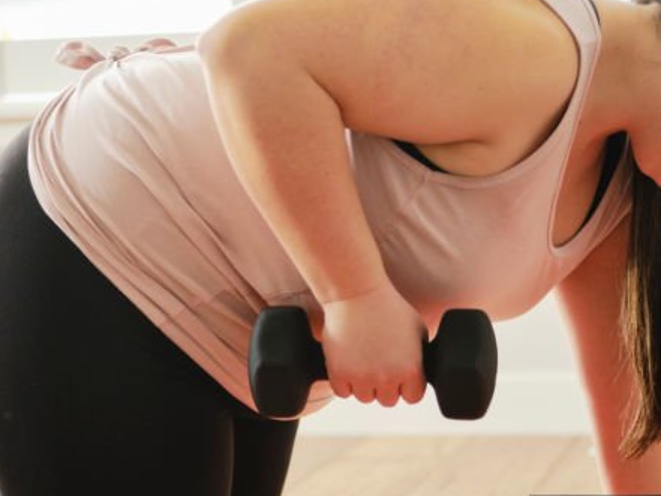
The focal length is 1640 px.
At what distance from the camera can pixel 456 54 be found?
1260 mm

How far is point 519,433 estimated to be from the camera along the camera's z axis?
3.20 m

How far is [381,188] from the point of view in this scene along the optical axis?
4.49 ft

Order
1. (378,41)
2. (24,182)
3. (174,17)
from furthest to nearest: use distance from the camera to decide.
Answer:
(174,17) → (24,182) → (378,41)

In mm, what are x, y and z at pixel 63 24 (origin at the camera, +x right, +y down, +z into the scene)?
(-542, -452, 3395)

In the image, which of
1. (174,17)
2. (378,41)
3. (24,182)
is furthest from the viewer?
(174,17)

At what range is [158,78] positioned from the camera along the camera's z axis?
1.47 meters

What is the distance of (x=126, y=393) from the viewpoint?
4.61ft

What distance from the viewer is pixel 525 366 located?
324 cm

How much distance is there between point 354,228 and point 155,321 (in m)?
0.23

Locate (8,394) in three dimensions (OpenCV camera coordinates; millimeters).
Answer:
(-279, 127, 1424)

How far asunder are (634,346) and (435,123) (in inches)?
14.2

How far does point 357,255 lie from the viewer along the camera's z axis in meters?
1.28

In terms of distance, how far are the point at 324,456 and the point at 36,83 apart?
102 centimetres

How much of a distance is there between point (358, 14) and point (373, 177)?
165mm

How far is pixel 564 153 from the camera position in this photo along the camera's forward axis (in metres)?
1.34

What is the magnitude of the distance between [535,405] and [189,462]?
187 centimetres

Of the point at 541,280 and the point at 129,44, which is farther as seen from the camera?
the point at 129,44

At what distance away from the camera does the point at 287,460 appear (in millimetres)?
1680

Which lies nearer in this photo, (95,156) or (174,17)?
(95,156)

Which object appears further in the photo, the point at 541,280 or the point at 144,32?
the point at 144,32

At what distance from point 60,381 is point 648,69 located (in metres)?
0.56

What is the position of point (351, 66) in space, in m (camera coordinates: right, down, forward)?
(0.02, -0.14, 1.26)
